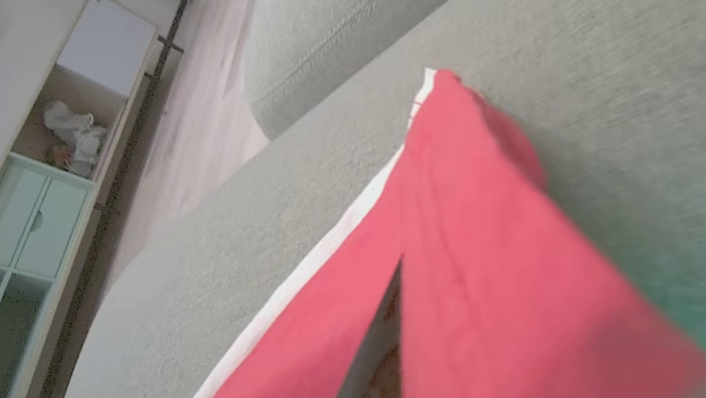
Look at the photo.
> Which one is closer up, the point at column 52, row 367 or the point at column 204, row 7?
point at column 52, row 367
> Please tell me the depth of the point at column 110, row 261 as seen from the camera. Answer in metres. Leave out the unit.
2.27
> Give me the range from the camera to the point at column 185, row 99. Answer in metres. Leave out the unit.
2.39
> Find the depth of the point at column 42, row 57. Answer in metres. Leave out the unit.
2.69
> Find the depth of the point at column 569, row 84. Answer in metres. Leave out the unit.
0.14
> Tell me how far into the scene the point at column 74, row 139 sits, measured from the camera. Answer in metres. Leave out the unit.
2.53
